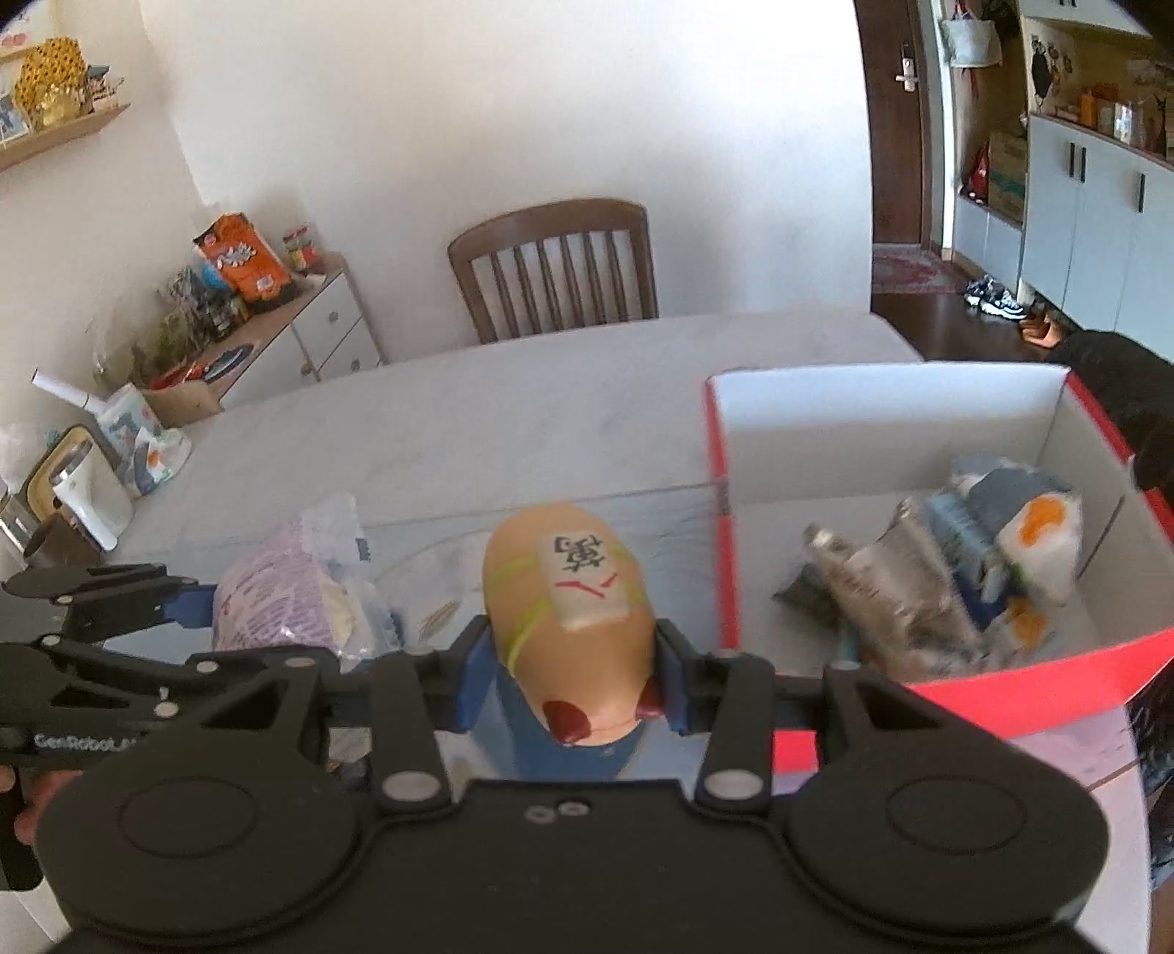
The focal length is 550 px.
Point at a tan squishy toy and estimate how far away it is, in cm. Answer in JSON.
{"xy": [572, 621], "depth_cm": 11.8}
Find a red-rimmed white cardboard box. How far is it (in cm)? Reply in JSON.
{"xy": [805, 445], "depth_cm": 34.7}
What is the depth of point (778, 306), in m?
1.236
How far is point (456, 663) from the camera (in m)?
0.105
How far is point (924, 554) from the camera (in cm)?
27.1
